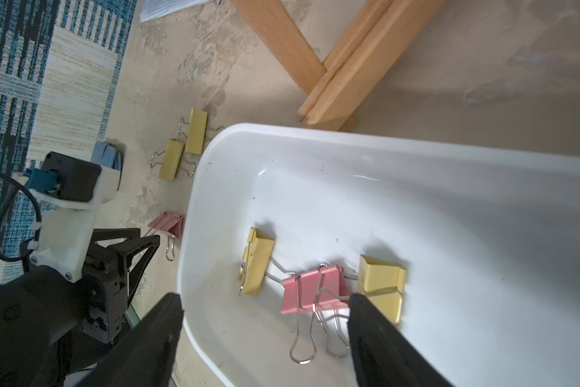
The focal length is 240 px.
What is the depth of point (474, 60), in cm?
14.7
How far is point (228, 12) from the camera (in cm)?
29.7
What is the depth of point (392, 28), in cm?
12.4
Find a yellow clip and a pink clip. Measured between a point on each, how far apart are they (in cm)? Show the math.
Yellow clip: pixel (199, 116), depth: about 29.5 cm
Pink clip: pixel (334, 284), depth: about 17.2 cm
Gap across the image: about 19.4 cm
Depth gap = 29.5 - 17.2 = 12.3 cm
Distance = sqrt(gap across the image^2 + depth gap^2) = sqrt(19.4^2 + 12.3^2) = 23.0 cm
